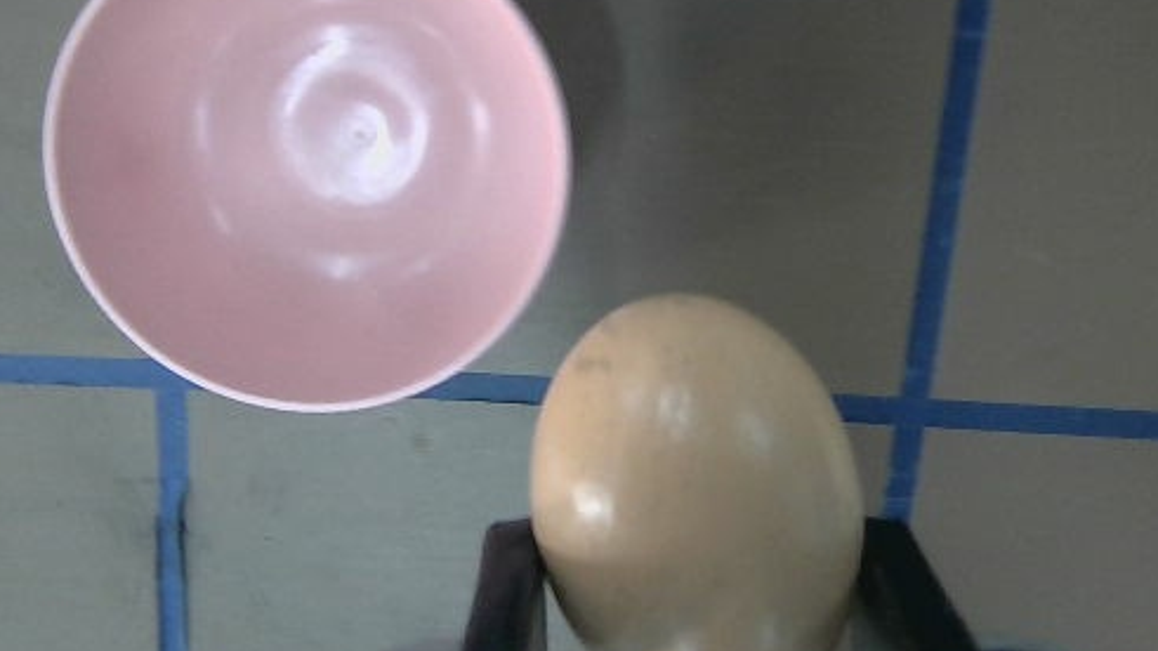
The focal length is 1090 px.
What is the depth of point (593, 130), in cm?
33.5
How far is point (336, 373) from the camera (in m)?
0.305
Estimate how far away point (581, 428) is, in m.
0.141
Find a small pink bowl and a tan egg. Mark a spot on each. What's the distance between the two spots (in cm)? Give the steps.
Small pink bowl: pixel (307, 119), depth: about 32.5 cm
Tan egg: pixel (694, 487), depth: about 13.3 cm
Difference across the image: about 11.6 cm
Depth difference = 32.5 - 13.3 = 19.2 cm
Straight-line distance = sqrt(difference across the image^2 + depth difference^2) = sqrt(11.6^2 + 19.2^2) = 22.4 cm
